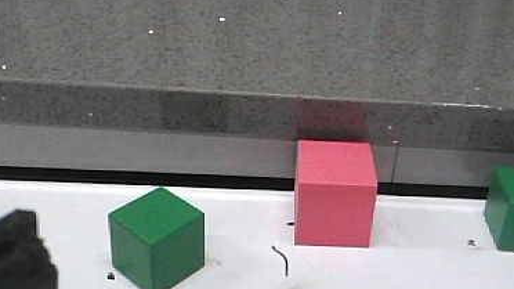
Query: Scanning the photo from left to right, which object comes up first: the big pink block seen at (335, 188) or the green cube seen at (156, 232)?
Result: The green cube
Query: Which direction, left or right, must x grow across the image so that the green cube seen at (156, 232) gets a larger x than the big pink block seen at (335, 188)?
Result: Left
